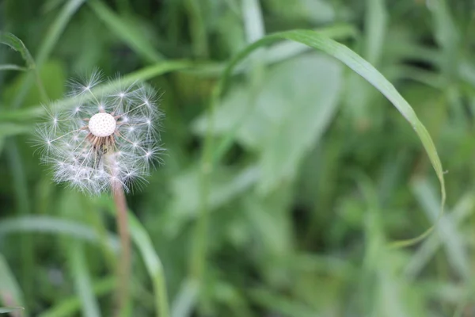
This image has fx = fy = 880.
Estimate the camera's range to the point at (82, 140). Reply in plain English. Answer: The point at (82, 140) lies at roughly 28.8 cm from the camera.
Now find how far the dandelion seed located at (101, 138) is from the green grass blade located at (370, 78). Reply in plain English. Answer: The actual distance between the green grass blade located at (370, 78) and the dandelion seed located at (101, 138) is close to 9.1 cm.
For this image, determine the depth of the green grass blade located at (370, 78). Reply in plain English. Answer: The estimated depth of the green grass blade located at (370, 78) from the camera is 29.1 cm.
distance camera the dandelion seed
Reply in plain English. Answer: Looking through the camera, the dandelion seed is about 28.5 cm away.
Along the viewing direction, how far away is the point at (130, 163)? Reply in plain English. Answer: The camera depth at the point at (130, 163) is 29.7 cm.
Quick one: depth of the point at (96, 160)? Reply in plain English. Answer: From the viewpoint of this photo, the point at (96, 160) is 28.8 cm away.
